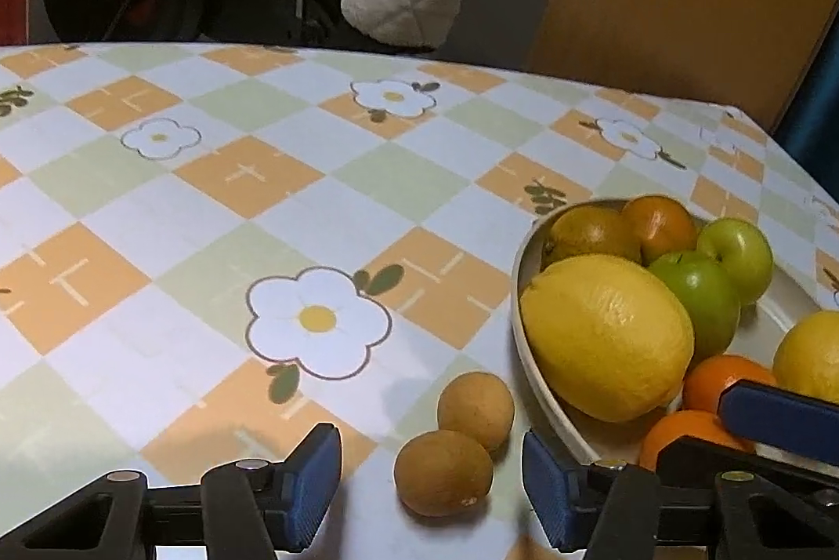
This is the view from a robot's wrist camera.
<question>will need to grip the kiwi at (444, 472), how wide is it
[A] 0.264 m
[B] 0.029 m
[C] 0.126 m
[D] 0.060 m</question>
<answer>B</answer>
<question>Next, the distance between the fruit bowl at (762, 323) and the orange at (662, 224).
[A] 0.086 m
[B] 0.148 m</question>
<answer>A</answer>
